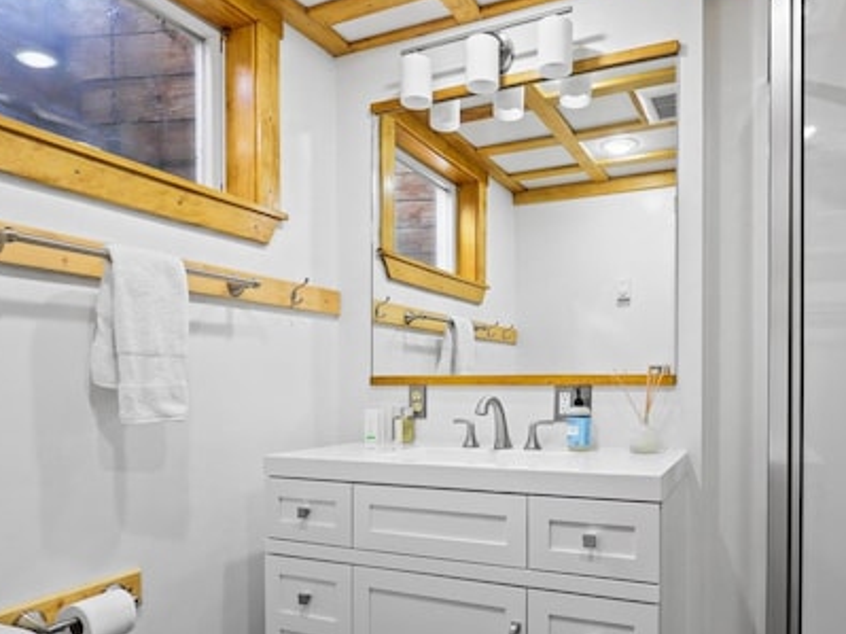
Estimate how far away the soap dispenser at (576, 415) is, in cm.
174.0
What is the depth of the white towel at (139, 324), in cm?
137.3
